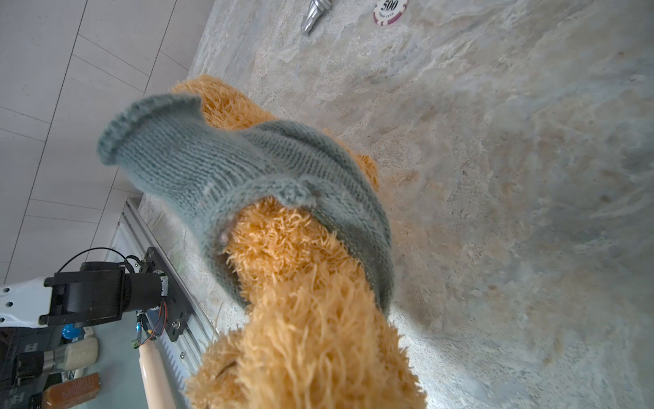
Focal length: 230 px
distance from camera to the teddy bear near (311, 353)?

Somewhere near 6.3 cm.

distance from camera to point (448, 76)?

Somewhere near 23.1 cm.

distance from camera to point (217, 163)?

Somewhere near 9.0 cm.

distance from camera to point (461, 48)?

Somewhere near 22.8 cm.

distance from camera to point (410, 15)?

Somewhere near 26.1 cm.

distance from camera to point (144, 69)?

Somewhere near 53.1 cm.

